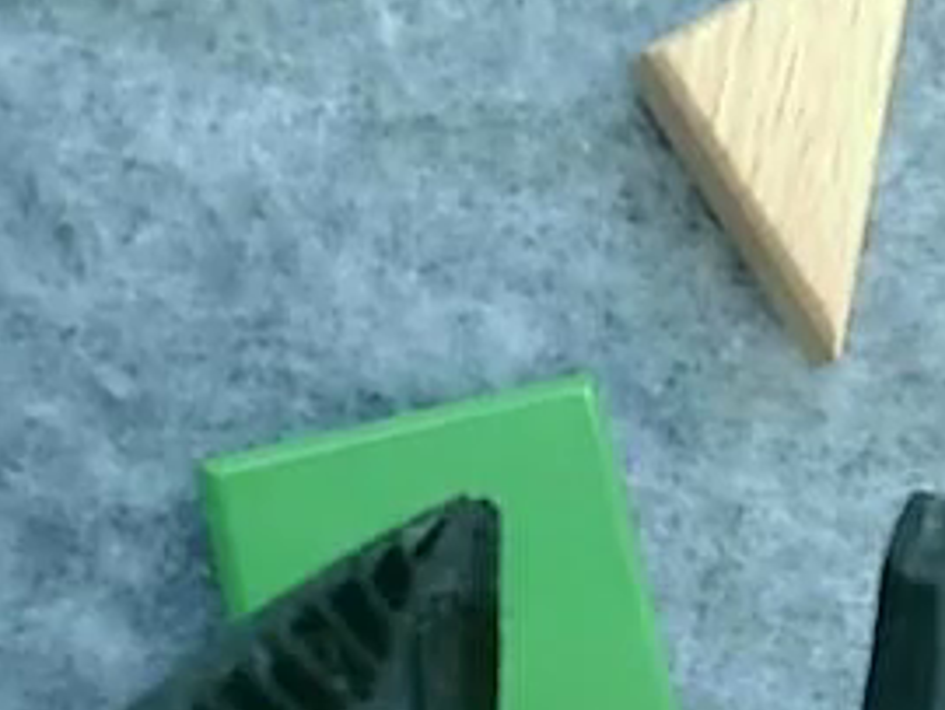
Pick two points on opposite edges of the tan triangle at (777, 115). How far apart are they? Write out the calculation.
Real size ≈ 2.3 cm
Opposite edges: (641, 90), (879, 134)
Size in pixels = √((879 − 641)² + (134 − 90)²) = 242 px
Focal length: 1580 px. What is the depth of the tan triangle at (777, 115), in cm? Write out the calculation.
Distance = focal length × real size / size in pixels = 1580 × 2.3 / 242 = 15.0 cm
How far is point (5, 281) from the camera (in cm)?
14.1
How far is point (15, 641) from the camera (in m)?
0.135
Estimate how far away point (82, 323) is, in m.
0.141
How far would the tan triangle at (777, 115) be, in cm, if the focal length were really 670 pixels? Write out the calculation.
Distance = focal length × real size / size in pixels = 670 × 2.3 / 242 = 6.4 cm
